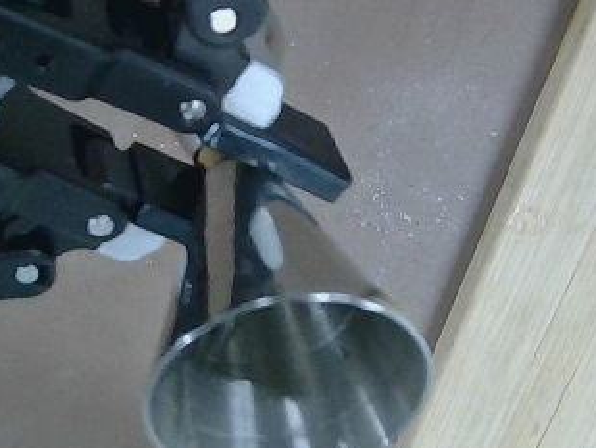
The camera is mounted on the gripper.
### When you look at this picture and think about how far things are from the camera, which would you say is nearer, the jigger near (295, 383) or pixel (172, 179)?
In this photo, of the jigger near (295, 383) and pixel (172, 179), the one closer to the camera is the jigger near (295, 383).

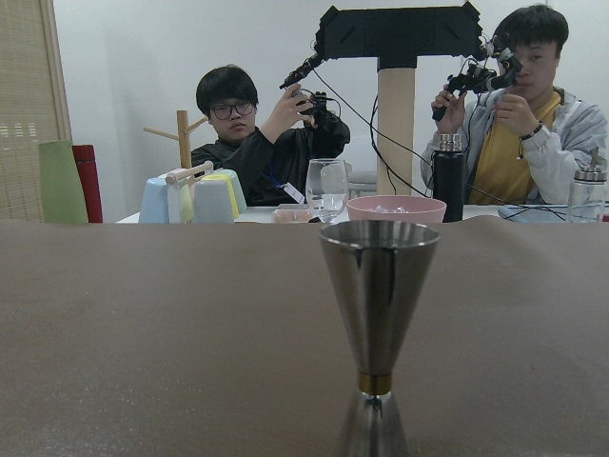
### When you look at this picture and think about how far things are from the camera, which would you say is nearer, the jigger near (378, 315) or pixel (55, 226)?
In this photo, of the jigger near (378, 315) and pixel (55, 226), the one closer to the camera is the jigger near (378, 315).

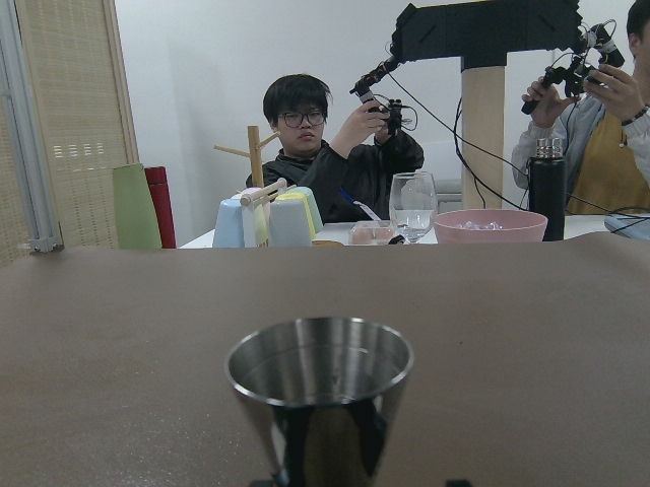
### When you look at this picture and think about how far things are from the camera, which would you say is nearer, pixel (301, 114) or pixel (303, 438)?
In this photo, of pixel (301, 114) and pixel (303, 438), the one closer to the camera is pixel (303, 438).

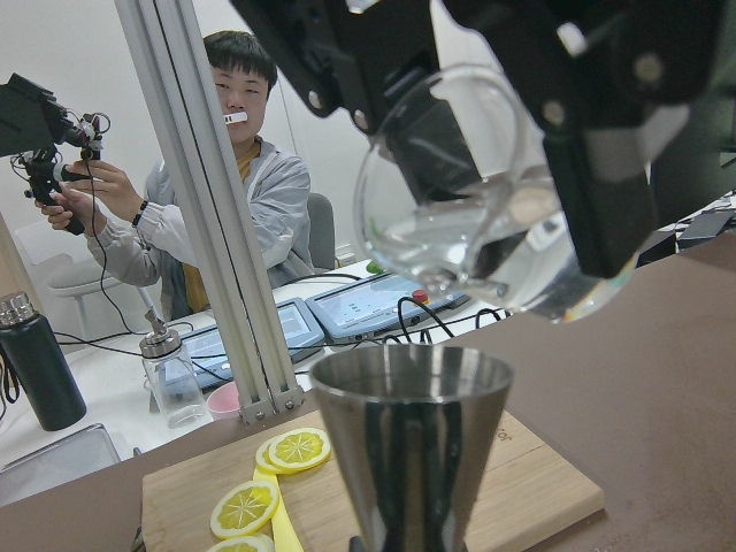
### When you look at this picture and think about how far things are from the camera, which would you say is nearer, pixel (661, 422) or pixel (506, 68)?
In this photo, of pixel (661, 422) and pixel (506, 68), the one closer to the camera is pixel (506, 68).

